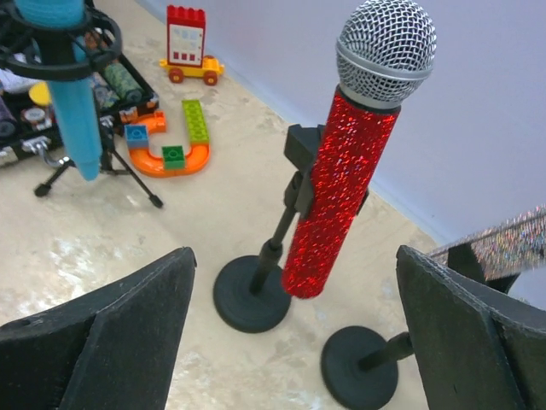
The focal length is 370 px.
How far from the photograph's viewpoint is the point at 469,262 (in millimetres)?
279

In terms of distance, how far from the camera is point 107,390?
84 mm

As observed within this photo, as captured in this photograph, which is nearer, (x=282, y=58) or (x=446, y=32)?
(x=446, y=32)

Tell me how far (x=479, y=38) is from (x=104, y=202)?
22.18 inches

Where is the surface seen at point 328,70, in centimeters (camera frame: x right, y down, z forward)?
(9.8, -23.4, 64.3)

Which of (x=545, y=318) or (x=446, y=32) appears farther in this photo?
(x=446, y=32)

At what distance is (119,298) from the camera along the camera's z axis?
0.305ft

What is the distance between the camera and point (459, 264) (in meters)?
0.29

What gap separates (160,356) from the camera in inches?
4.49

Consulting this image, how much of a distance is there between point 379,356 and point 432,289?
0.37 m

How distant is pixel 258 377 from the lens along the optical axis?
0.47m

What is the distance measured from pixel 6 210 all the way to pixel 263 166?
37.6cm

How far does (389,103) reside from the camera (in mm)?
194

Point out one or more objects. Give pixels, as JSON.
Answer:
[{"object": "tripod ring", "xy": [49, 38]}]

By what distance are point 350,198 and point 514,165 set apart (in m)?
0.41

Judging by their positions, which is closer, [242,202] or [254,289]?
[254,289]

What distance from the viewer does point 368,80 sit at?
7.26 inches

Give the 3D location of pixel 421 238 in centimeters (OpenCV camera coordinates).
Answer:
(26.4, 6.0, 64.1)
